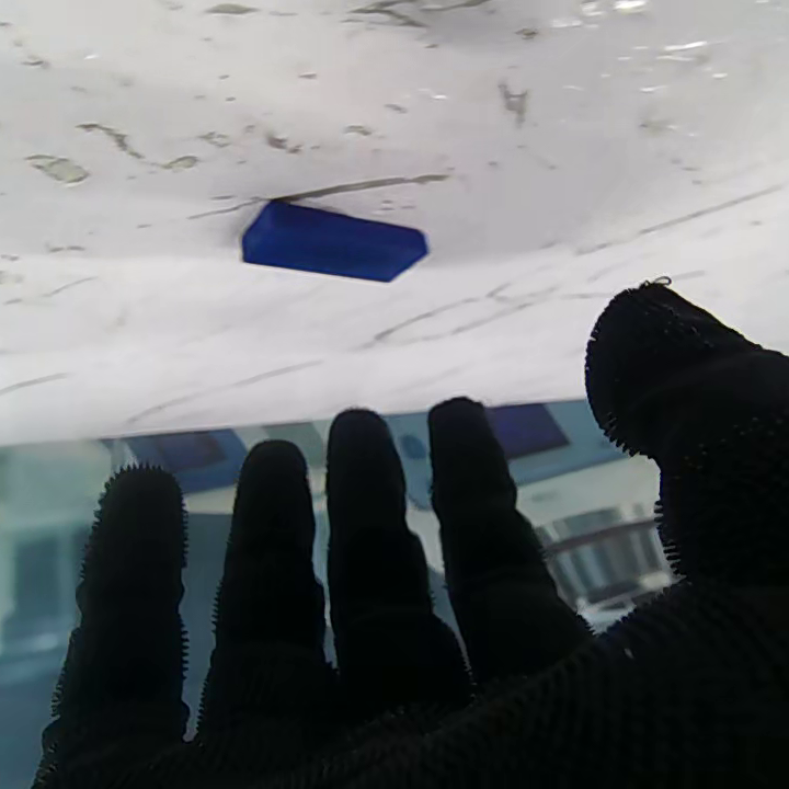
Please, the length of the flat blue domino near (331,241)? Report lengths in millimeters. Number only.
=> 44
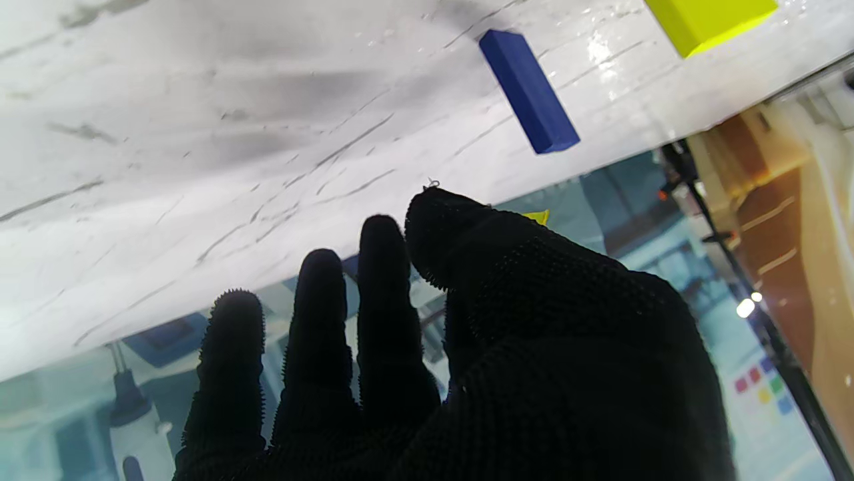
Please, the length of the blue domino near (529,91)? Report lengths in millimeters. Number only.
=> 44
